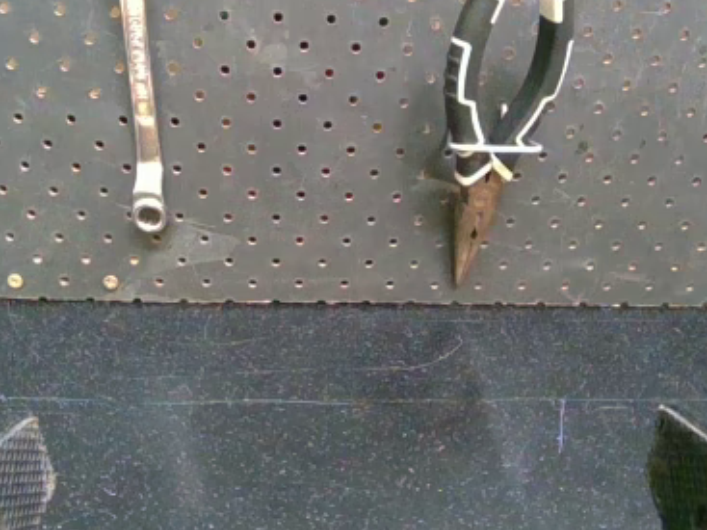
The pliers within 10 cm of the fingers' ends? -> nope
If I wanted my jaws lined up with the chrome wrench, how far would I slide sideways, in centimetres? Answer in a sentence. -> Laterally, the chrome wrench lies away from the gripper tips by 11 cm left.
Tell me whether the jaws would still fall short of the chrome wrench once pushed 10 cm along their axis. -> yep
